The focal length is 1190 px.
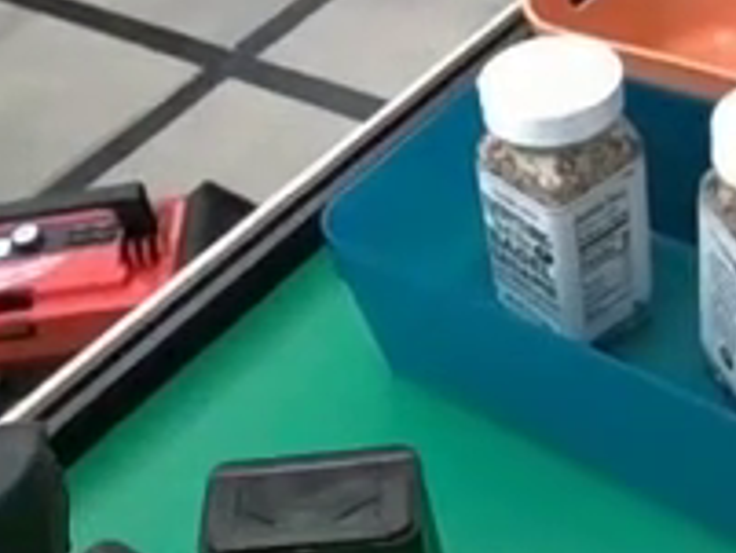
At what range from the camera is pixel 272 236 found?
50.0 centimetres

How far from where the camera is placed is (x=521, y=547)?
0.381 meters

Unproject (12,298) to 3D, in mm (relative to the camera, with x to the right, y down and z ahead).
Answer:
(-381, 23, 1260)

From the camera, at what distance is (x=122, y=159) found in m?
2.090

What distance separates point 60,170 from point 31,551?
2.093 metres

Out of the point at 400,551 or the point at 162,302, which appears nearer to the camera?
the point at 400,551

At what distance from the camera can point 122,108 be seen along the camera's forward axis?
2.220m

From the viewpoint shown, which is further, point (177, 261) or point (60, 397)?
point (177, 261)

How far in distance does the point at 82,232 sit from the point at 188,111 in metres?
0.919

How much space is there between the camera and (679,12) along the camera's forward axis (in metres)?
0.546

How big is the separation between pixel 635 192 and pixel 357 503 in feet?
0.524

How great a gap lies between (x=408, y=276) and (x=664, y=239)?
13.1cm

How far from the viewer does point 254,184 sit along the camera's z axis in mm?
1955

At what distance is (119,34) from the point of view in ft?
7.993

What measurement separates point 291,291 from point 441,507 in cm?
13.0

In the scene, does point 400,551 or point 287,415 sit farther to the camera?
point 287,415

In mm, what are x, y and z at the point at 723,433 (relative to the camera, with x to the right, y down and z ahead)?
(99, 44, 333)

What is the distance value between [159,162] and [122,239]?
2.669ft

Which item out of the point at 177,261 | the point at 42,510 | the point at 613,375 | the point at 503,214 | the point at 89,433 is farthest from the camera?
the point at 177,261

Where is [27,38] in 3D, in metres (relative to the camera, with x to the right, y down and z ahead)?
(-0.729, -0.508, 2.513)

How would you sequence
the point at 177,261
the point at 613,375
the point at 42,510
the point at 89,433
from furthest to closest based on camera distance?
1. the point at 177,261
2. the point at 89,433
3. the point at 613,375
4. the point at 42,510

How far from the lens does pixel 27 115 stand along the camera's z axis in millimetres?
2277

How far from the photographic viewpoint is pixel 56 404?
0.447m
